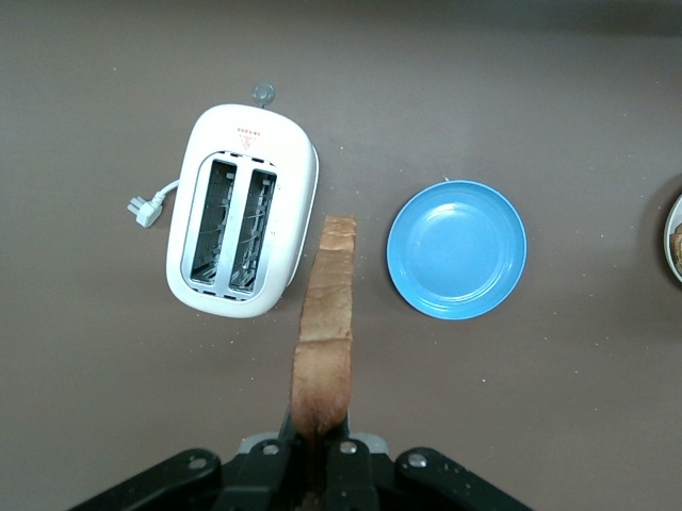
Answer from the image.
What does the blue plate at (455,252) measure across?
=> Around 7.7 inches.
